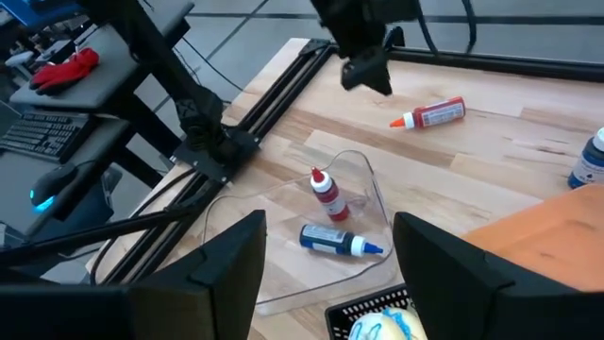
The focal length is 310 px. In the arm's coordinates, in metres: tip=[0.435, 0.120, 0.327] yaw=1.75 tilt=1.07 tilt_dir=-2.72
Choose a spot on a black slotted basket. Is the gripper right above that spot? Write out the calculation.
Black slotted basket: at (343, 313)
Where the gripper would land: below the image
Offset right in the image ~ -0.083 m
Offset up in the image ~ 0.038 m
Image right, in the arm's axes = (cos(yaw), sin(yaw)) = (cos(1.75), sin(1.75)) = (-0.178, 0.984)
Image up, in the arm's axes = (-sin(yaw), cos(yaw)) = (-0.984, -0.178)
Move = offset right * image right + offset up * image up = -0.083 * (-0.178, 0.984) + 0.038 * (-0.984, -0.178) = (-0.023, -0.088) m
New position = tip + move = (0.435, 0.120) + (-0.023, -0.088) = (0.412, 0.032) m
Distance to move = sqrt((-0.023)**2 + (-0.088)**2) = 0.091 m
Lined up (within 0.02 m)? 0.091 >= 0.02, so no
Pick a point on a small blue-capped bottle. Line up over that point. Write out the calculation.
Small blue-capped bottle: at (588, 170)
Where the gripper would land: below the image
Offset right in the image ~ 0.227 m
Offset up in the image ~ 0.171 m
Image right, in the arm's axes = (cos(yaw), sin(yaw)) = (cos(1.75), sin(1.75)) = (-0.178, 0.984)
Image up, in the arm's axes = (-sin(yaw), cos(yaw)) = (-0.984, -0.178)
Move = offset right * image right + offset up * image up = 0.227 * (-0.178, 0.984) + 0.171 * (-0.984, -0.178) = (-0.209, 0.193) m
New position = tip + move = (0.435, 0.120) + (-0.209, 0.193) = (0.226, 0.313) m
Distance to move = sqrt((-0.209)**2 + 0.193**2) = 0.284 m
Already lined up (within 0.02 m)? 0.284 >= 0.02, so no
